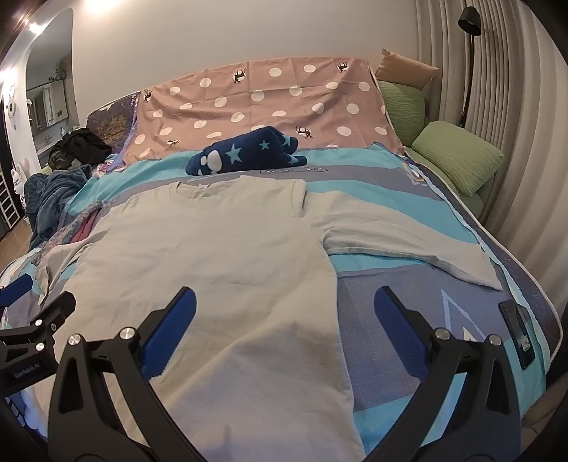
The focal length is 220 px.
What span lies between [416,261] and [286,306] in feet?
0.667

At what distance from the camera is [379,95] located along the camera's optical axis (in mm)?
987

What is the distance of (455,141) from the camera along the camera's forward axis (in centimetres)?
75.4

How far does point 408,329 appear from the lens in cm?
6.9

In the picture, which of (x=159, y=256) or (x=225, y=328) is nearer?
(x=225, y=328)

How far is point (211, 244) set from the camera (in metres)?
0.307

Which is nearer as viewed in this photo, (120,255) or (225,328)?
(225,328)

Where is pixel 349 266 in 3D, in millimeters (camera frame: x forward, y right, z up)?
(270, 84, -52)

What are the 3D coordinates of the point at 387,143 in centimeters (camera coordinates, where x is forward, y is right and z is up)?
(89.9, 48.8, 39.1)

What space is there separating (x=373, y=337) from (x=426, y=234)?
0.256m

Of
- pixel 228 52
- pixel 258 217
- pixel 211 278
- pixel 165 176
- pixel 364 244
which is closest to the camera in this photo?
pixel 211 278

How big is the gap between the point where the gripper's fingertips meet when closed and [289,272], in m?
0.134

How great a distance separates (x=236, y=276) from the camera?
26.0 cm

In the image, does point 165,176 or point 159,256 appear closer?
point 159,256

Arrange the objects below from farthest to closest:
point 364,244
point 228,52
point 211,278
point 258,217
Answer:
point 228,52, point 258,217, point 364,244, point 211,278

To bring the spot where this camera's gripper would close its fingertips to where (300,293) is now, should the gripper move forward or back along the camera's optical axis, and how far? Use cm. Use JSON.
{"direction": "forward", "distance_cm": 10.4}

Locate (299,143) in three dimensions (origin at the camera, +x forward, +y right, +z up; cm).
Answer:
(85.7, 6.4, 34.1)

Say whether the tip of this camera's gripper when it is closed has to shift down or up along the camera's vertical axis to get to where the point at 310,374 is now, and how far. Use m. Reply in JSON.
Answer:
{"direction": "down", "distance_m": 0.081}

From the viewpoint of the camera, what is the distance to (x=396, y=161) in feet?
2.236

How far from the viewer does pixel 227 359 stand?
158 millimetres

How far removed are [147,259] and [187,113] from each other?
995mm

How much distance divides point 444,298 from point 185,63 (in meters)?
1.560

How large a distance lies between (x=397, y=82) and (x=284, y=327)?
146.9 cm

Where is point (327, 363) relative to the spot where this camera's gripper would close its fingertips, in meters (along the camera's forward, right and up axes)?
(0.012, 0.032, -0.069)

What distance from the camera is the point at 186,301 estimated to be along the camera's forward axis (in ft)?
0.323

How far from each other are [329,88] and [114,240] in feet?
3.741

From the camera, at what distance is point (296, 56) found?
3.321 feet
